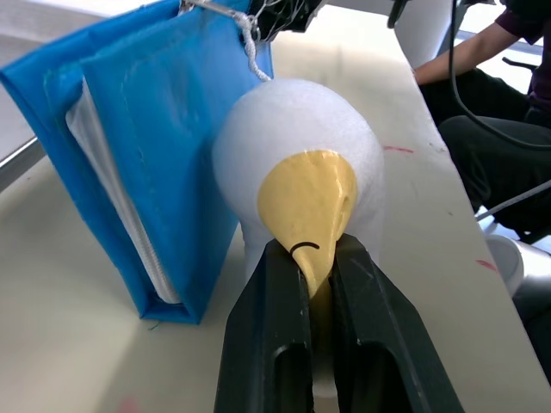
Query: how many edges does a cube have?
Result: A cube has 12 edges.
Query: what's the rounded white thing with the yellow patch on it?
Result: It looks like a toy or figure of a bird, with a white head and a yellow beak.
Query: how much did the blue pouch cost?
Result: Can't tell from a photo.
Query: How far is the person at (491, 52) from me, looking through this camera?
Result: approx. 86.2 cm
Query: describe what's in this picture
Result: A dark two-fingered gripper is at the yellow beak of a white bird-like figure on a pale table, with a blue pouch to the left and part of a seated person in the background.
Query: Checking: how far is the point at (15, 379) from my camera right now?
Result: approx. 9.3 cm
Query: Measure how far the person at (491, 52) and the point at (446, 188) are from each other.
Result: approx. 90.0 cm
